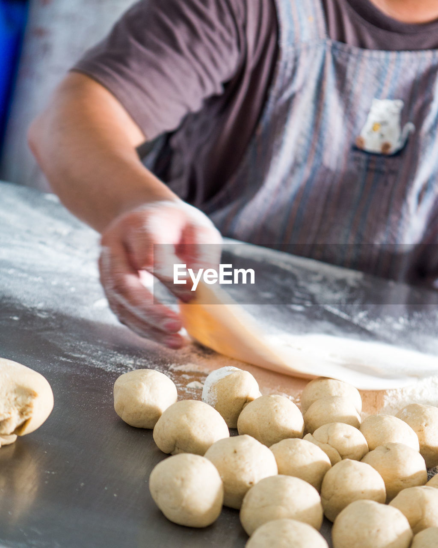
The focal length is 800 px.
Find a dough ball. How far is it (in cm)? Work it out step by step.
Location: (280, 503)
Edges: (242, 506), (320, 500)
Size in pixels = √((320 - 242)² + (506 - 500)²) = 78 px
Actual size ≈ 5.2 cm
Depth = focal length × actual size / size in pixels = 800 × 5.2 / 78 = 53.3 cm
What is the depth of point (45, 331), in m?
0.715
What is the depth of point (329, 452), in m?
0.584
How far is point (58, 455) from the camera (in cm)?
56.6
